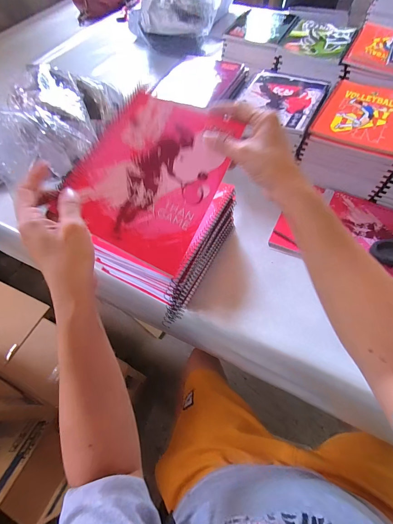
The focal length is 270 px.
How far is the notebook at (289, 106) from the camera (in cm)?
53.0
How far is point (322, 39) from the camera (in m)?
0.661
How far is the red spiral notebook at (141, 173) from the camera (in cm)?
30.7
